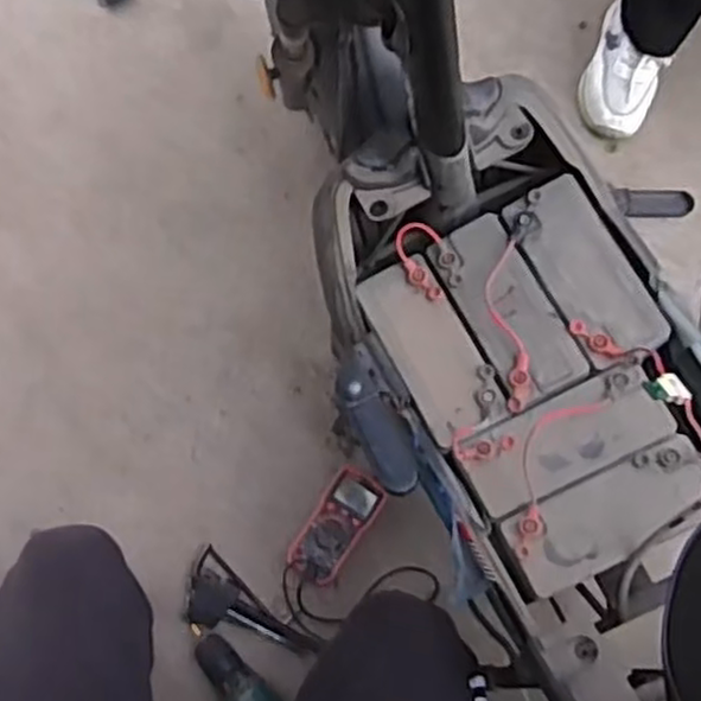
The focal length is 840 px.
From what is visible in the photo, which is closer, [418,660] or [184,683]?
[418,660]

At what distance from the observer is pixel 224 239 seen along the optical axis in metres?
1.120

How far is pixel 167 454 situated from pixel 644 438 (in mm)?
545

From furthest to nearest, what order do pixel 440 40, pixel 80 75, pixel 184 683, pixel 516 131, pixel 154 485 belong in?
pixel 80 75 → pixel 154 485 → pixel 184 683 → pixel 516 131 → pixel 440 40

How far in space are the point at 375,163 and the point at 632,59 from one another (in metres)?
0.585

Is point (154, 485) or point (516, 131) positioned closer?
point (516, 131)

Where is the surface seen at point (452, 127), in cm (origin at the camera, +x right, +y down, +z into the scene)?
(8.1, -17.9, 70.9)

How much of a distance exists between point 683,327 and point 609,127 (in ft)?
1.679

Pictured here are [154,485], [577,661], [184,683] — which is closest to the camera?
[577,661]

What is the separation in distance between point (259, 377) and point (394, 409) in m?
0.316

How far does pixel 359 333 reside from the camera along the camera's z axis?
82.0 centimetres

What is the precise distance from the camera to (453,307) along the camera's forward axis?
2.632 ft

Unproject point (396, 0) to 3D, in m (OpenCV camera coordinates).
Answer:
(0.030, -0.237, 0.601)

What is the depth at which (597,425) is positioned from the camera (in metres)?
0.756

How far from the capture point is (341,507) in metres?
0.964

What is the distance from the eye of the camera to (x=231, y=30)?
122.1 cm

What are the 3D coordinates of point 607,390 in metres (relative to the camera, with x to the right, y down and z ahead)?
(0.224, 0.037, 0.763)

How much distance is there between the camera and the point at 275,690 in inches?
34.72

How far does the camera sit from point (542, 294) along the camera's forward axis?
79.3 cm

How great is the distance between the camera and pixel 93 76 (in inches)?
46.65

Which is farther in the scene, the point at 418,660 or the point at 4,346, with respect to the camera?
the point at 4,346

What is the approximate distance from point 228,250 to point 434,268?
392 mm

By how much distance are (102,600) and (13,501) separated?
284 millimetres
